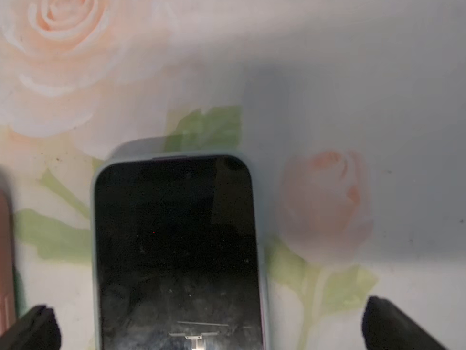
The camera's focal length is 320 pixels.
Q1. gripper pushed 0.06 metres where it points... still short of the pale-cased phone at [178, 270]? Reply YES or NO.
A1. NO.

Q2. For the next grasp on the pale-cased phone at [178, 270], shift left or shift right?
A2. From what I can see, left.

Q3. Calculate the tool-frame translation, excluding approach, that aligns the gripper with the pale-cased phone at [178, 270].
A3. The gripper should go 0.011 metres to the left and 0.027 metres down.

